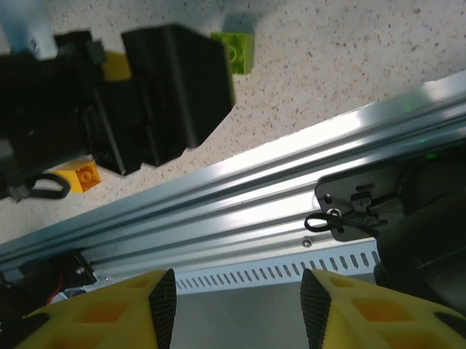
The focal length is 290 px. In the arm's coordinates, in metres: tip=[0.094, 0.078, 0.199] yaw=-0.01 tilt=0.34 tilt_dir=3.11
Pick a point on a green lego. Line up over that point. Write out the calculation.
Green lego: pixel (234, 51)
Going straight down, the gripper lands at: (309, 126)
Gap right in the picture ~ -0.063 m
Gap up in the picture ~ 0.063 m
Picture right, in the arm's axes = (cos(yaw), sin(yaw)) = (cos(-0.01), sin(-0.01)) = (1.000, -0.010)
Picture up, in the arm's axes = (-sin(yaw), cos(yaw)) = (0.010, 1.000)
Move = gap right * picture right + gap up * picture up = -0.063 * (1.000, -0.010) + 0.063 * (0.010, 1.000) = (-0.062, 0.064) m
Goal = tip + move = (0.094, 0.078) + (-0.062, 0.064) = (0.032, 0.142) m
Distance to move = sqrt((-0.062)**2 + 0.064**2) = 0.089 m
Already lined up (within 0.02 m)? 0.089 >= 0.02, so no
